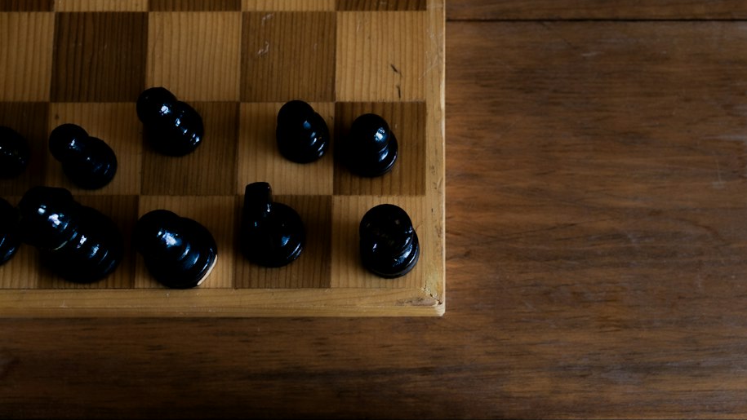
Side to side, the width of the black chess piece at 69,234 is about 0.027 meters.
